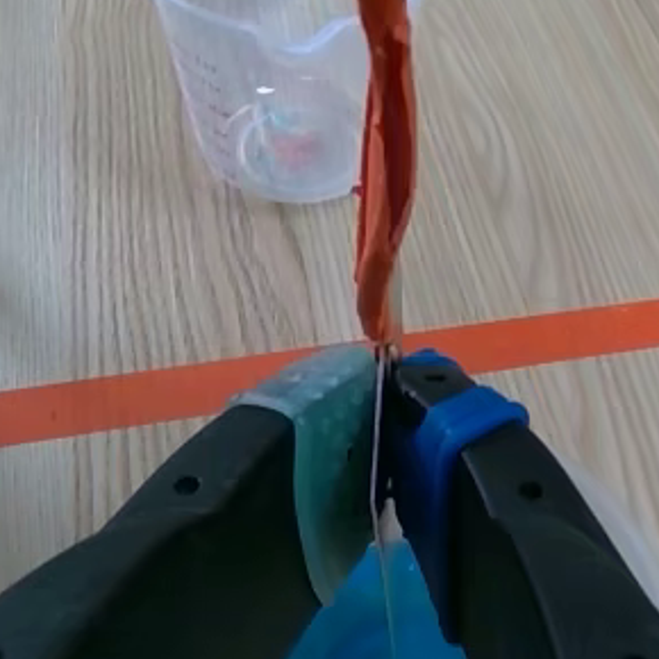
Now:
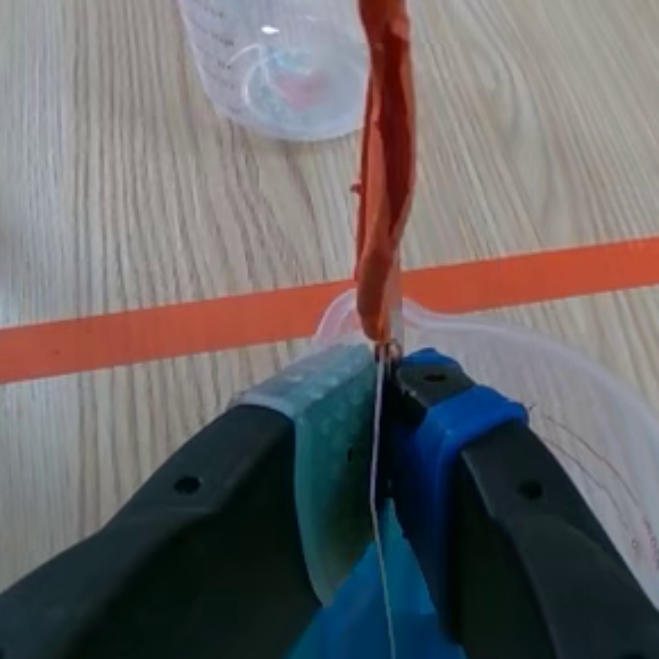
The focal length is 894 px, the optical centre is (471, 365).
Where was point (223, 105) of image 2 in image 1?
[220, 169]
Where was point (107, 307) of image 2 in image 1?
[103, 370]
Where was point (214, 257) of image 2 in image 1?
[208, 320]
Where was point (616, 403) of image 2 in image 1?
[597, 469]
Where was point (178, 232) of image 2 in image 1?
[173, 294]
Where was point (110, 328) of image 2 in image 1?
[106, 391]
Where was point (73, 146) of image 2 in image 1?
[72, 205]
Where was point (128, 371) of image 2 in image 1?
[123, 434]
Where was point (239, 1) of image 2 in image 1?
[235, 78]
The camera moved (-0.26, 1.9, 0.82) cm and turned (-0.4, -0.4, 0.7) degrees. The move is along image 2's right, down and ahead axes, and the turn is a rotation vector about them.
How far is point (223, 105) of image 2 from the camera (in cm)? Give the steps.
Match in image 1: (220, 169)
Lens distortion: small
With the camera's turn undone = (220, 169) rotated by (0.4, 0.4, -0.7) degrees = (224, 166)
Shift in y = 166 - 105 = 61 px
Pixels from centre = 166 - 365 = -199 px
Depth = (focal length * move down - pixels from centre * move ahead) / shift = (894 * 1.9 - (-199) * 0.82) / 61 = (1698.6 - (-163.18)) / 61 = 1861.78 / 61 = 30.5 cm
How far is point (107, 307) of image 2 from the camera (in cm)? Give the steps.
Match in image 1: (103, 370)
Lens distortion: small
With the camera's turn undone = (103, 370) rotated by (0.4, 0.4, -0.7) degrees = (110, 368)
Shift in y = 368 - 307 = 61 px
Pixels from centre = 368 - 365 = 3 px
Depth = (focal length * move down - pixels from centre * move ahead) / shift = (894 * 1.9 - 3 * 0.82) / 61 = (1698.6 - 2.46) / 61 = 1696.14 / 61 = 27.8 cm
